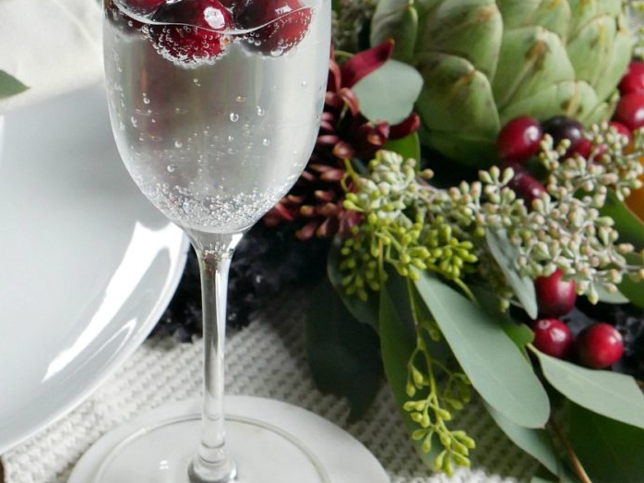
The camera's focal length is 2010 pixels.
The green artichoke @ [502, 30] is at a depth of 752 mm.
